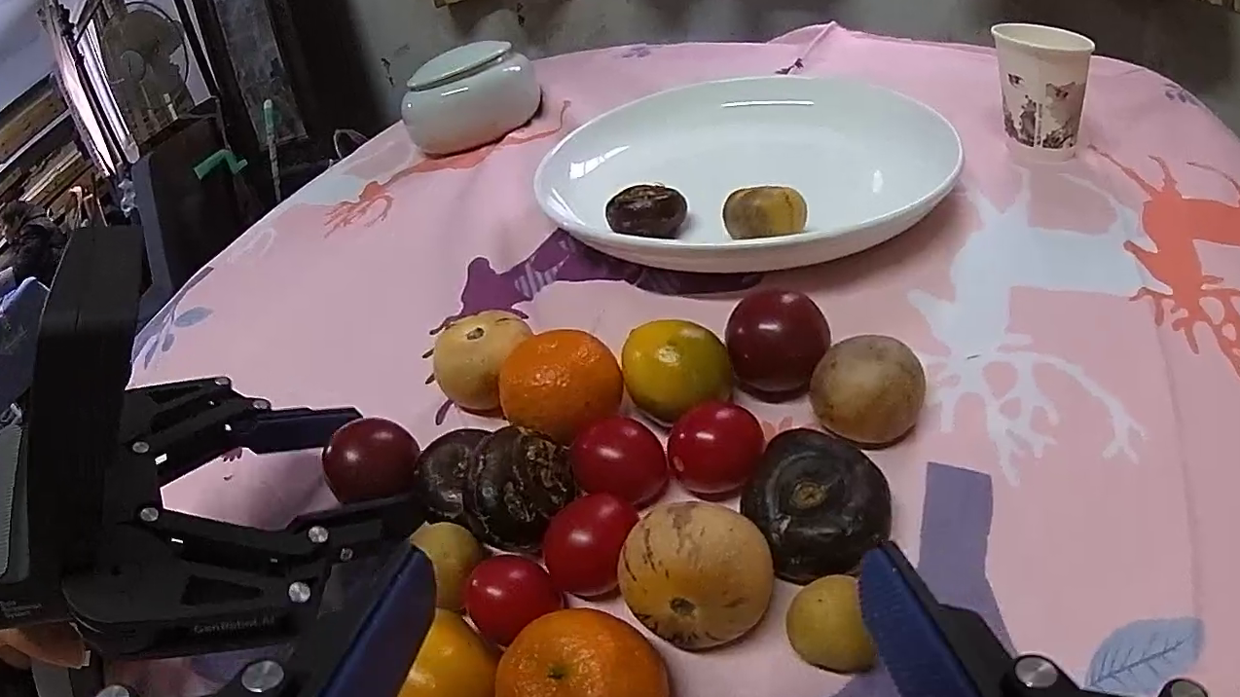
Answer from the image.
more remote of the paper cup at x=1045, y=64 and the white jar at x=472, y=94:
white jar
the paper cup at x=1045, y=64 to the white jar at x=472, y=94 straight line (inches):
18.1
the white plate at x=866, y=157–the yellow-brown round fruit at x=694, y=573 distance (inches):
12.0
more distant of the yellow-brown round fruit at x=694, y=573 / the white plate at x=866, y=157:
white plate
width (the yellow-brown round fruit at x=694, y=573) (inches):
1.6
